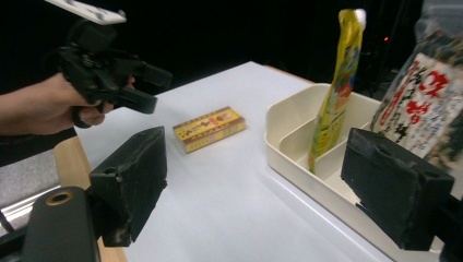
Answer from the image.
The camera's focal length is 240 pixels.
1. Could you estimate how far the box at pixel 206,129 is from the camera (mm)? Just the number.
413
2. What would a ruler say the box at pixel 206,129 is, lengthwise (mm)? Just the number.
120
